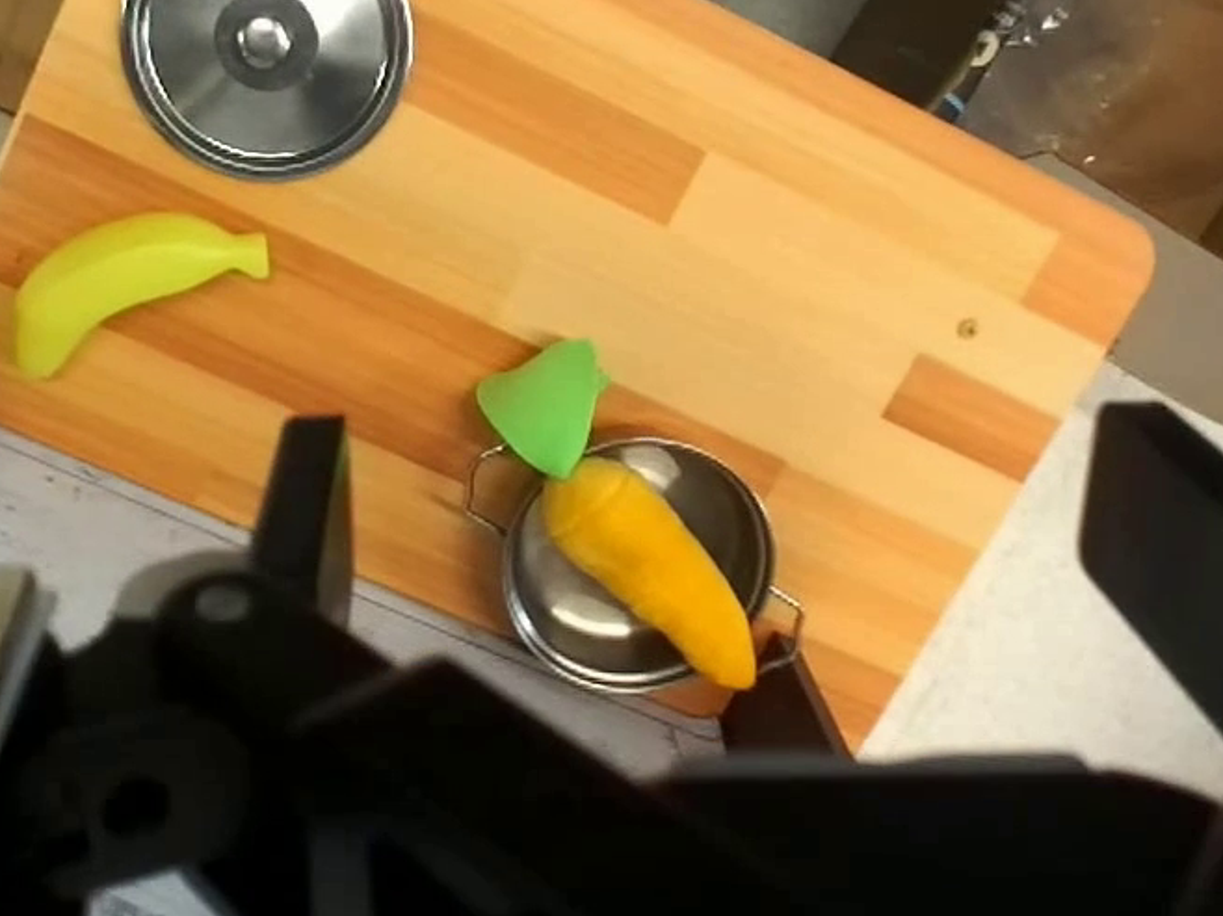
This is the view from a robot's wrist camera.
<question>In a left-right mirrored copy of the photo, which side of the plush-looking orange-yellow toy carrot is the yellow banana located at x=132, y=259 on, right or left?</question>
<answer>right</answer>
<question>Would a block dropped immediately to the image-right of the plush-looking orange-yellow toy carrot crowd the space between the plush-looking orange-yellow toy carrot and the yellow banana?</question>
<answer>no</answer>
